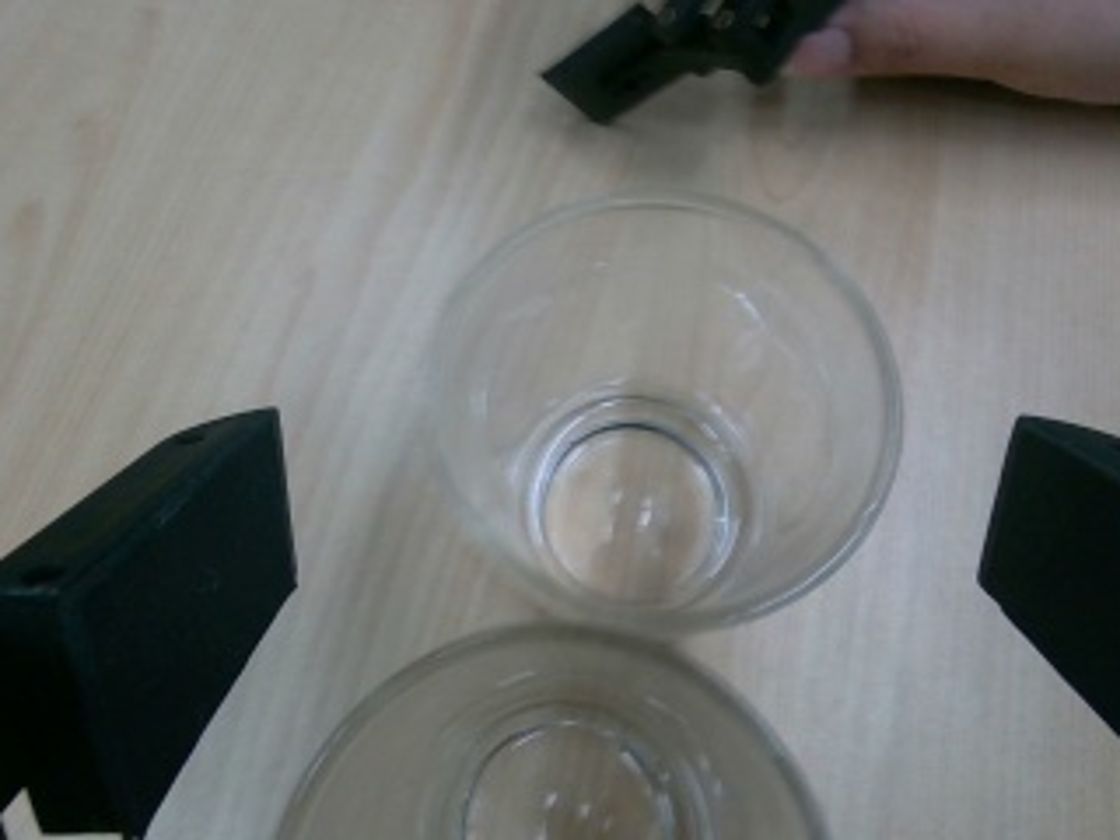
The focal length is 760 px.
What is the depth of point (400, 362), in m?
0.212
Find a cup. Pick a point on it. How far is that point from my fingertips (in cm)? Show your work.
Where the fingertips would meet: pixel (636, 464), depth ~ 11.2 cm
Cup: pixel (666, 397), depth ~ 20.6 cm
Ahead = object depth - fingertip depth = 20.6 - 11.2 = 9.4 cm
Right of the fingertips ~ 1.7 cm
Down from the fingertips ~ -1.3 cm
Total distance = sqrt(ahead**2 + right**2 + down**2) = sqrt(9.4**2 + 1.7**2 + (-1.3)**2) = 9.6 cm
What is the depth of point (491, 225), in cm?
22.7
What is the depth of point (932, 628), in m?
0.184
